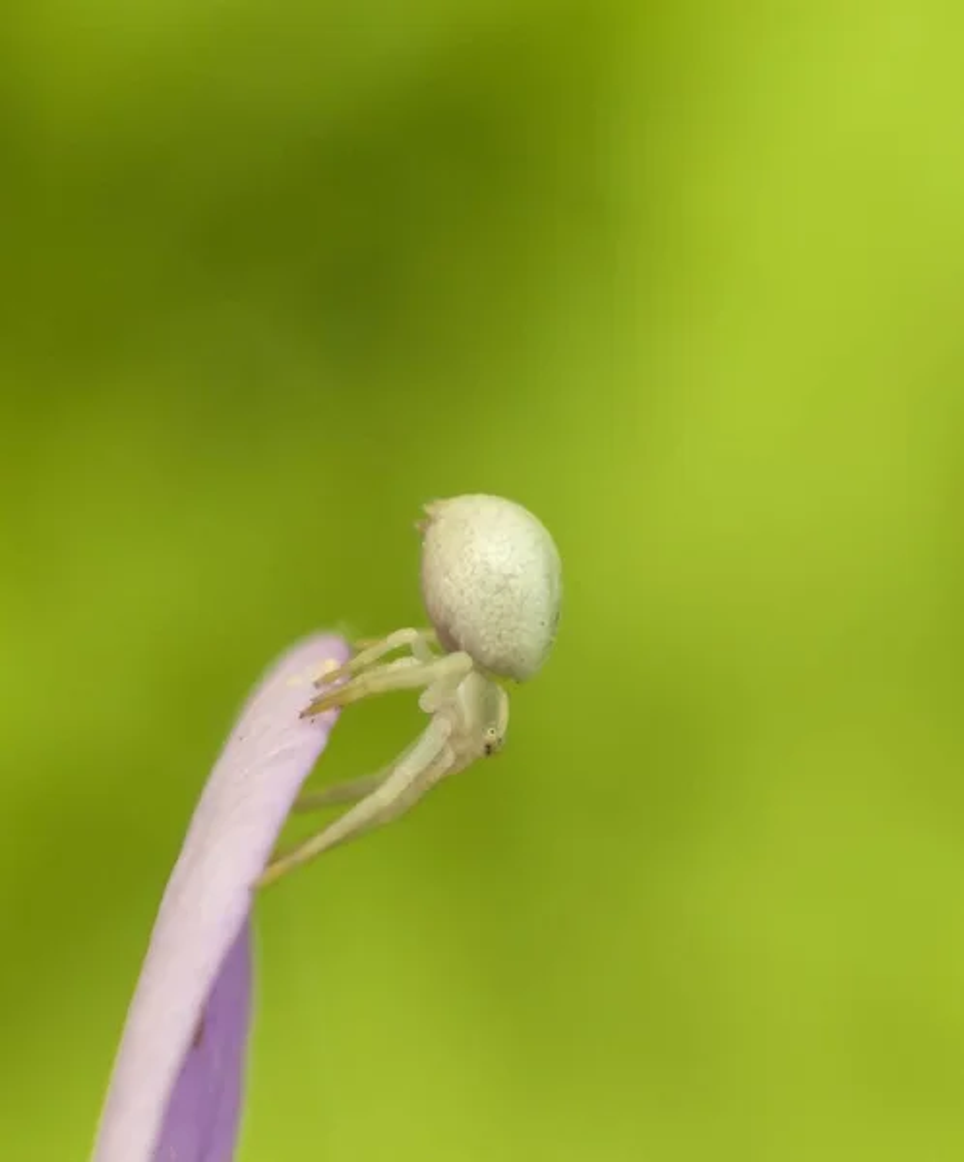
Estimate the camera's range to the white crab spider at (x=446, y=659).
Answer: 7 cm.
